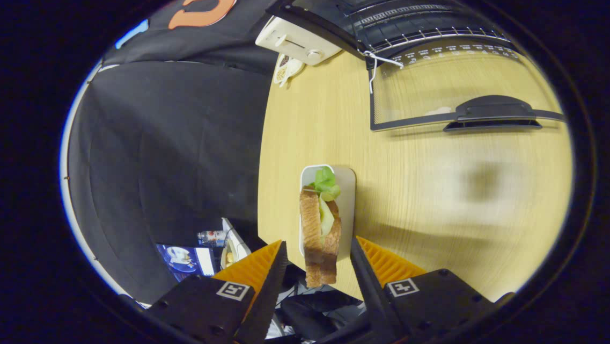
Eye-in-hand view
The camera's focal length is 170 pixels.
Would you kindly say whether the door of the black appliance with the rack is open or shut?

It is open.

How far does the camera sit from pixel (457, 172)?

12.1 cm

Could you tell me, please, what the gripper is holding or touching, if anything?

The gripper does not appear to be holding anything.

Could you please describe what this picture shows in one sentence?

A fisheye view shows a gripper with black and orange fingers in front of a light wooden table, where toasted bread with green leaves lies on a white dish near a black appliance with a wire rack.

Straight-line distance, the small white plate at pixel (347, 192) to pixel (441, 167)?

11.7 cm

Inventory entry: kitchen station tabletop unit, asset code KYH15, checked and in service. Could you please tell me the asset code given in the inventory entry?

KYH15

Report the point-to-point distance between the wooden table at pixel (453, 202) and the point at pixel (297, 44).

36.6 cm

